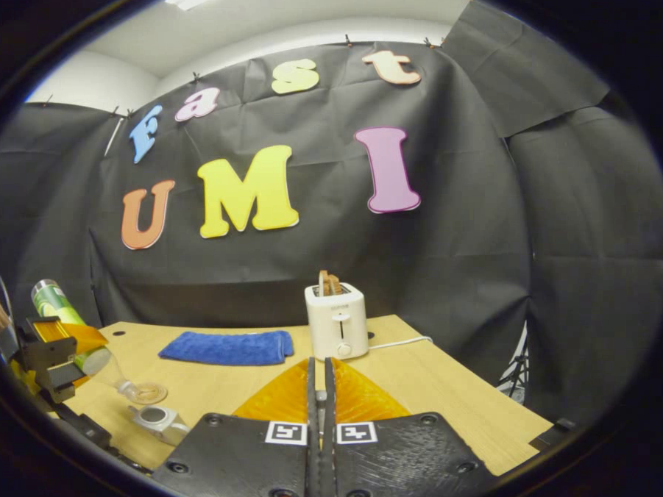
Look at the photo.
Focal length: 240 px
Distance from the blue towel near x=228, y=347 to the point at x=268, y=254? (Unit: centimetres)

Approx. 34.3 centimetres.

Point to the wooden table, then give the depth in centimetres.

x=438, y=404, 26.5 centimetres

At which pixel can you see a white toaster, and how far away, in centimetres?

x=336, y=319, 46.5 centimetres

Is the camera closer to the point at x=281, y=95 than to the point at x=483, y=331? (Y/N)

N.

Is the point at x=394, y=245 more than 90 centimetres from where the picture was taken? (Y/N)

N.

